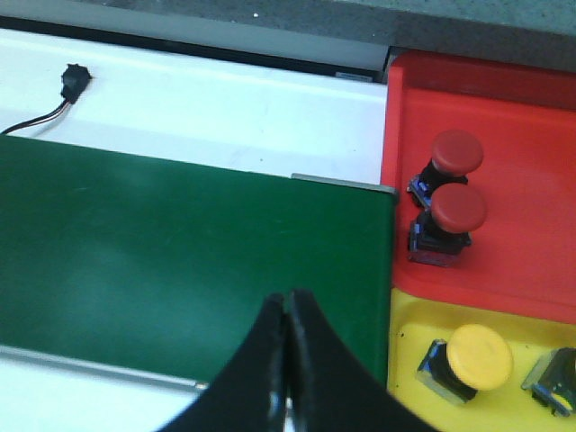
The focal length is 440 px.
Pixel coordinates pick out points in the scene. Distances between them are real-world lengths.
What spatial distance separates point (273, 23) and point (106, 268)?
0.264 metres

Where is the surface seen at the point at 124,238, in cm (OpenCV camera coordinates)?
(-10.7, 2.2, 29.7)

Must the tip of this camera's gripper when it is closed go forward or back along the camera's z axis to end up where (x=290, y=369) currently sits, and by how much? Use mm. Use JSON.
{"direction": "back", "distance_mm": 25}

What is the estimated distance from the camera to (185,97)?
44.6 cm

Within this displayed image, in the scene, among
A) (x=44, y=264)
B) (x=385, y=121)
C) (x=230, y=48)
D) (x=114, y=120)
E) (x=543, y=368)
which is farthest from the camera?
(x=230, y=48)

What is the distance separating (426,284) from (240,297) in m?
0.139

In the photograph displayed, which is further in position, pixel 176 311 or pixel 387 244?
pixel 387 244

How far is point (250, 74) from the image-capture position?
0.463m

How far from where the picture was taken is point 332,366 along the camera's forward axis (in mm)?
77

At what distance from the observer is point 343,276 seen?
0.290 metres

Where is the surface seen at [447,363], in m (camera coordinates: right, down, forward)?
(0.103, 0.100, 0.283)

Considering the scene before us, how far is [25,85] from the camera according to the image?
1.467ft

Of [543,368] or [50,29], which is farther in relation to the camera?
[50,29]

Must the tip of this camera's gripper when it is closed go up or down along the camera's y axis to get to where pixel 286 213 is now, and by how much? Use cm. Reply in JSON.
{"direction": "up", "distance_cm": 2.6}

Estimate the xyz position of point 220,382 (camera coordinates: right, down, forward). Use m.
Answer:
(-0.011, 0.029, 0.074)

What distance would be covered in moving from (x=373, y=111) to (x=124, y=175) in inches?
9.86

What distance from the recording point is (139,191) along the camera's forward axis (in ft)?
1.031

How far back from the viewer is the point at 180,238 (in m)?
0.298

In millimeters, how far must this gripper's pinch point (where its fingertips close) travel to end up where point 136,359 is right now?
180

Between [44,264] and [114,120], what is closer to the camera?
[44,264]

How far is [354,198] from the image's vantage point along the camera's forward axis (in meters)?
0.317

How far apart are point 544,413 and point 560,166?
22.5 centimetres

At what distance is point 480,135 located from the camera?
434mm

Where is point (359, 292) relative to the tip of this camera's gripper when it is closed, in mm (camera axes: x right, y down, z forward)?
(45, 24, 169)

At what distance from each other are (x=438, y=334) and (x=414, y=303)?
0.037m

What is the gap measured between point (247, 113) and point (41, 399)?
29.1 cm

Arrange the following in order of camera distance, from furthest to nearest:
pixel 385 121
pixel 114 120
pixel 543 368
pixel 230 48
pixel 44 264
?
pixel 230 48, pixel 114 120, pixel 385 121, pixel 543 368, pixel 44 264
